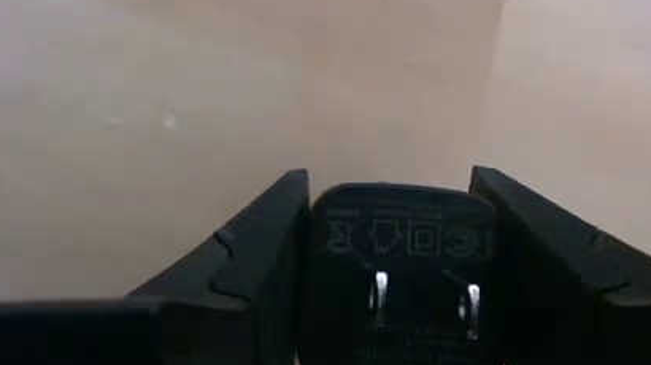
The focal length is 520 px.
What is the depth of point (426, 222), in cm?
8.2
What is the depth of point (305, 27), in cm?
14.3
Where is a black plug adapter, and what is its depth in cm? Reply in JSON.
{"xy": [397, 278], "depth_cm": 8.0}
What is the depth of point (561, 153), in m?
0.155
